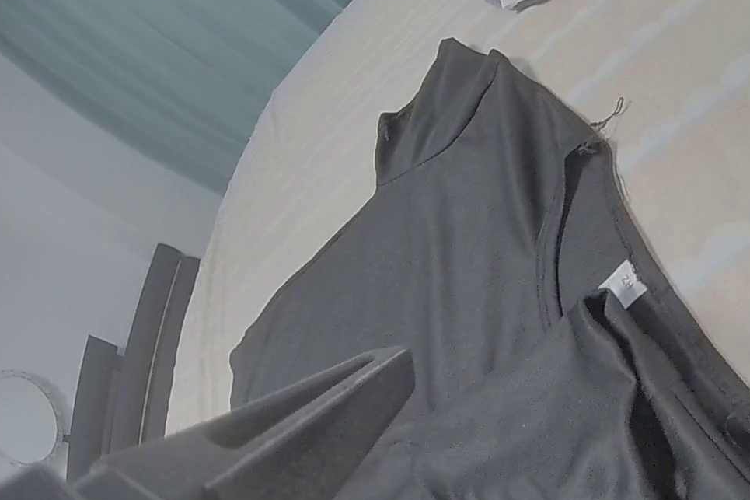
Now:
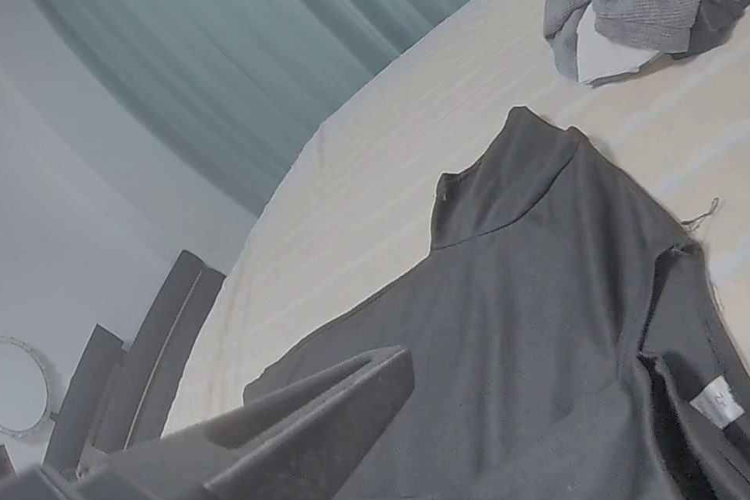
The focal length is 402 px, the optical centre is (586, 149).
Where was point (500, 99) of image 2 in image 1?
[434, 35]
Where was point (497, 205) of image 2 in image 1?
[431, 135]
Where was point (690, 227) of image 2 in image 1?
[599, 127]
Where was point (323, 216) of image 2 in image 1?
[282, 178]
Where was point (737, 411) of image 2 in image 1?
[640, 289]
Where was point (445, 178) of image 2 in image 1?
[384, 118]
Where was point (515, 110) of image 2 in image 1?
[444, 43]
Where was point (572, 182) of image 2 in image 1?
[494, 101]
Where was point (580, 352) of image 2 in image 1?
[506, 255]
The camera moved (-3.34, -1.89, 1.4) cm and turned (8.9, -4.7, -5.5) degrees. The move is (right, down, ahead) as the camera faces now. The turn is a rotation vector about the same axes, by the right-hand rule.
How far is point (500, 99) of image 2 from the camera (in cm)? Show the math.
Match in image 1: (434, 35)
Lens distortion: too large to triangulate
Estimated depth ≈ 52.3 cm
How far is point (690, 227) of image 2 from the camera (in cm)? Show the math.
Match in image 1: (599, 127)
Lens distortion: small
Corrected for the turn = (599, 127) rotated by (-8.9, 4.7, 5.5) degrees = (631, 193)
Disparity in x = 631 − 690 = -59 px
Pixels from centre = 631 − 586 = 45 px
Depth = (focal length × move right − pixels from centre × move ahead) ÷ disparity = (402 × (-3.34) − 45 × 1.4) ÷ (-59) = (-1342.68 − 63) ÷ (-59) = -1405.68 ÷ (-59) = 23.8 cm
